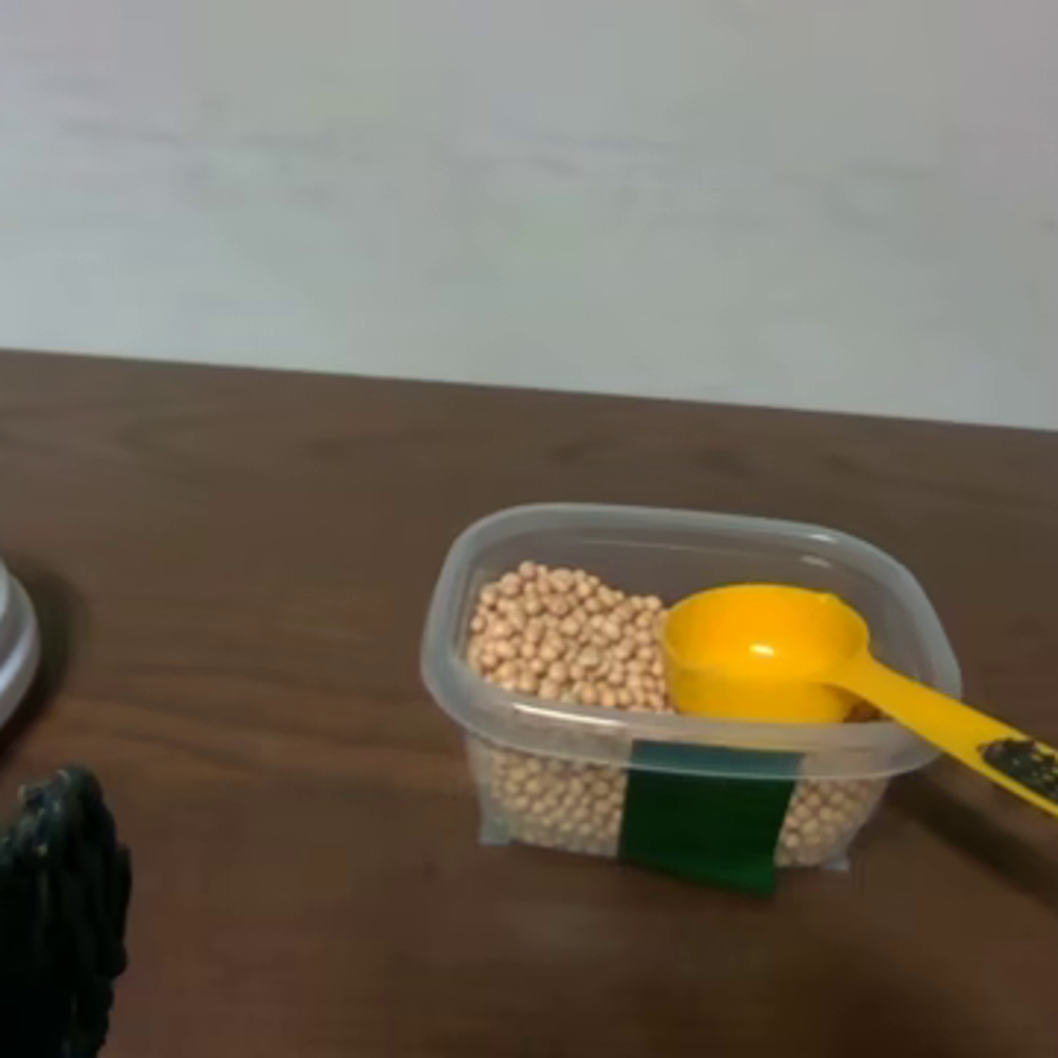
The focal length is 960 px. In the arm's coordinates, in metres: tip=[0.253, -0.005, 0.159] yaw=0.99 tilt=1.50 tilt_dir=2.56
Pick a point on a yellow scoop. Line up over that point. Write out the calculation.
Yellow scoop: pixel (771, 662)
Going straight down, the gripper lands: below the image
Offset right in the image ≈ 0.064 m
Offset up in the image ≈ 0.175 m
Image right, in the arm's axes = (cos(yaw), sin(yaw)) = (cos(0.99), sin(0.99)) = (0.549, 0.836)
Image up, in the arm's axes = (-sin(yaw), cos(yaw)) = (-0.836, 0.549)
Move = offset right × image right + offset up × image up = 0.064 × (0.549, 0.836) + 0.175 × (-0.836, 0.549) = (-0.111, 0.150) m
New position = tip + move = (0.253, -0.005) + (-0.111, 0.150) = (0.142, 0.145) m
Length of the move = √((-0.111)² + 0.150²) = 0.187 m
Lined up to begin with (within 0.02 m)? 0.187 ≥ 0.02, so no
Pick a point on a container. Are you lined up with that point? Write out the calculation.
Container: pixel (556, 750)
Going straight down, the gripper lands: below the image
Offset right in the image ≈ -0.002 m
Offset up in the image ≈ 0.130 m
Image right, in the arm's axes = (cos(yaw), sin(yaw)) = (cos(0.99), sin(0.99)) = (0.549, 0.836)
Image up, in the arm's axes = (-sin(yaw), cos(yaw)) = (-0.836, 0.549)
Move = offset right × image right + offset up × image up = -0.002 × (0.549, 0.836) + 0.130 × (-0.836, 0.549) = (-0.110, 0.070) m
New position = tip + move = (0.253, -0.005) + (-0.110, 0.070) = (0.143, 0.065) m
Length of the move = √((-0.110)² + 0.070²) = 0.130 m
Lined up (within 0.02 m)? 0.130 ≥ 0.02, so no
